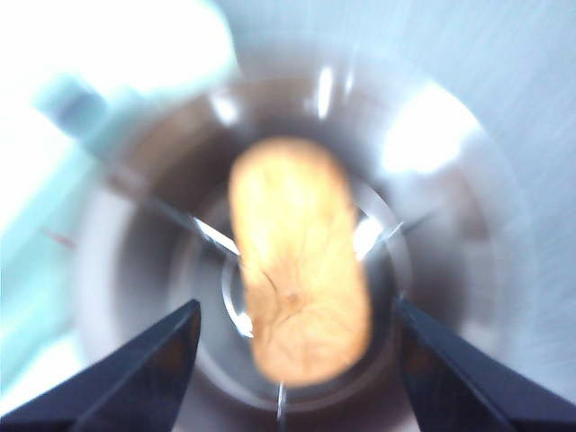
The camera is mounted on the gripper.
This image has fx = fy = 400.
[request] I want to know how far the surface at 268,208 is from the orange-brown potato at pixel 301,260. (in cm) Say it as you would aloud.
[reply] two centimetres
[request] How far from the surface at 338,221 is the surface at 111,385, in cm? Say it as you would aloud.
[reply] nine centimetres
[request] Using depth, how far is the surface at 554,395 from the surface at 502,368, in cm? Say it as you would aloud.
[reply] one centimetre
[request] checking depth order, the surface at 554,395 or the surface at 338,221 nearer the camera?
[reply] the surface at 554,395
